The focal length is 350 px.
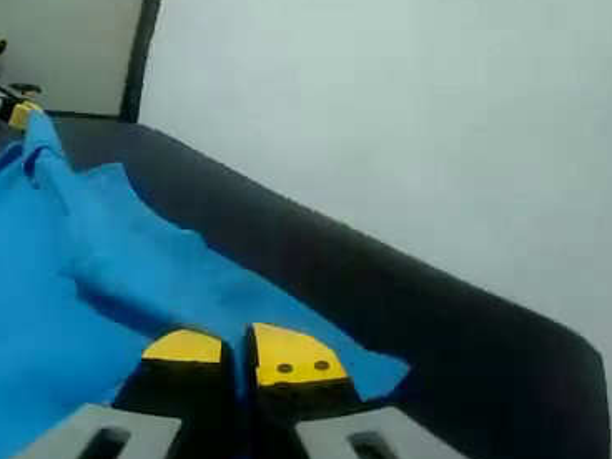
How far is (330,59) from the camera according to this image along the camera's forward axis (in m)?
0.538

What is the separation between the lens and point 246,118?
680 mm

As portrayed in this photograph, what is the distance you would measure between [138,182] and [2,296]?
35.5 centimetres

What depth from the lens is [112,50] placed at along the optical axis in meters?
0.858

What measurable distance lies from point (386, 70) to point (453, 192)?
204 mm

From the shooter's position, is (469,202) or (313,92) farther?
(313,92)

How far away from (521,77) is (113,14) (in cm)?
107.1

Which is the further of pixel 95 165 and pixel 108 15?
pixel 108 15

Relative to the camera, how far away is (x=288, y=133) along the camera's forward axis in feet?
2.028

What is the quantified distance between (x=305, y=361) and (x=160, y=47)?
3.412 feet

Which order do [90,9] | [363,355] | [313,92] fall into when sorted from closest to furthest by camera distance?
[363,355]
[313,92]
[90,9]

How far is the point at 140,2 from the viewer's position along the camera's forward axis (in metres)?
0.838

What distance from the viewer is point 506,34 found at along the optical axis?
35.6 centimetres

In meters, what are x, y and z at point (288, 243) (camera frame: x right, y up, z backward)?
(-0.021, -0.017, -0.428)

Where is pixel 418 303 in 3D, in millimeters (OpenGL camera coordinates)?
(120, -81, -357)

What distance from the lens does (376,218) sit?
0.533 meters

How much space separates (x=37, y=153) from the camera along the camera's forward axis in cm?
26.4

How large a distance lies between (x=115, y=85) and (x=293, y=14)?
2.261 ft

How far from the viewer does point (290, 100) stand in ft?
1.986

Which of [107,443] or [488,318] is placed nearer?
[107,443]

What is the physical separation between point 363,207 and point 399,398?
14.19 inches

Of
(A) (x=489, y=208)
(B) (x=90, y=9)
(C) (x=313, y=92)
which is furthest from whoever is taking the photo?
(B) (x=90, y=9)

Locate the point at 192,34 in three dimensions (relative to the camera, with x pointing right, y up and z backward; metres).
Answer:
(-0.283, 0.497, -0.763)
